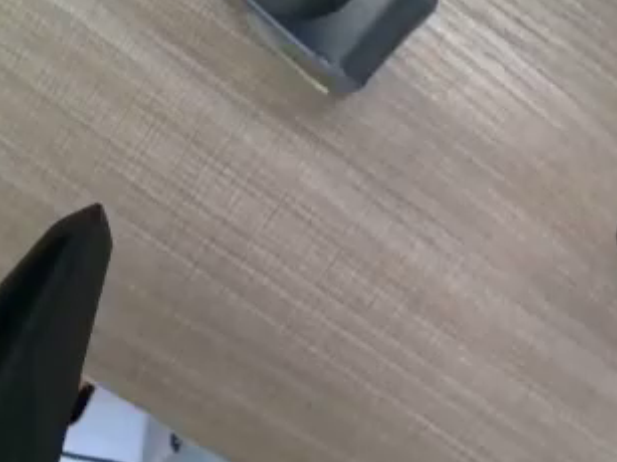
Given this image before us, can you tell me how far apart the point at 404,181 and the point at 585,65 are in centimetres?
8.2

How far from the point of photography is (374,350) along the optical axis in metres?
0.274

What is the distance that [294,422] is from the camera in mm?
280

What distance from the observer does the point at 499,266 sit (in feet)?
0.879

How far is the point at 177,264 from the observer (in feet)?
0.871

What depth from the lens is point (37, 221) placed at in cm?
26.2

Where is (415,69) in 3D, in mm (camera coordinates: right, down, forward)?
(41, -62, 254)

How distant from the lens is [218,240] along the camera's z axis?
0.866ft

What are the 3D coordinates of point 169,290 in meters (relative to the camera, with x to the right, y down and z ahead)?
(-0.057, 0.024, 0.268)

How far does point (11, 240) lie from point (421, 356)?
17.5 centimetres

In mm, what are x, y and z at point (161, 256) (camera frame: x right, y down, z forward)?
(-59, 10, 265)

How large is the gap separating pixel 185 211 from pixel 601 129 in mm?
168

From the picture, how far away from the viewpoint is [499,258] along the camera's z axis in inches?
10.53

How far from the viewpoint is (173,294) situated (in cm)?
26.8

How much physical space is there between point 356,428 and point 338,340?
0.138 feet

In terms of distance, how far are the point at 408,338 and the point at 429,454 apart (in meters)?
0.056

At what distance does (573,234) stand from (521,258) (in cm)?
2.3

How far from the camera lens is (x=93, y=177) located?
0.259m
